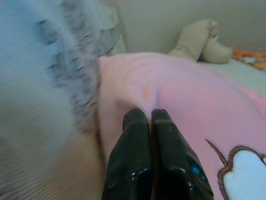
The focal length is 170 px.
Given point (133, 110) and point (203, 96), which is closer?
point (133, 110)

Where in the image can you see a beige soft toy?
[204,39]

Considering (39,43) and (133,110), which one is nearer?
(133,110)

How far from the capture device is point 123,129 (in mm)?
81

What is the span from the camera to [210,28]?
3.456 feet

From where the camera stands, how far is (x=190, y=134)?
0.108m

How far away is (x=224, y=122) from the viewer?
12.3 centimetres

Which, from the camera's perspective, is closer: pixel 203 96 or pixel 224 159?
pixel 224 159

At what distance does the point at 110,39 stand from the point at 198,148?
0.675m

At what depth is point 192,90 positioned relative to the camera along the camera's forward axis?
13.3 centimetres

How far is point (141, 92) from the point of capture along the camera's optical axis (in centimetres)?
11.3

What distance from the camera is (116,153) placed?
2.59 inches

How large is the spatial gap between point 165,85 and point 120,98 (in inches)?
1.40

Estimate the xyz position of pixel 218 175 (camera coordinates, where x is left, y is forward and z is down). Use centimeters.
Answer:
(-4.6, 9.4, 4.1)

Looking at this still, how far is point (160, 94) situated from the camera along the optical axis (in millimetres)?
118

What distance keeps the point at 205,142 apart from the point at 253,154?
0.108 feet

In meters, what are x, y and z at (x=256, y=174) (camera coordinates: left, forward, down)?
(-0.070, 0.098, 0.043)

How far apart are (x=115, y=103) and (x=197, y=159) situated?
0.255ft
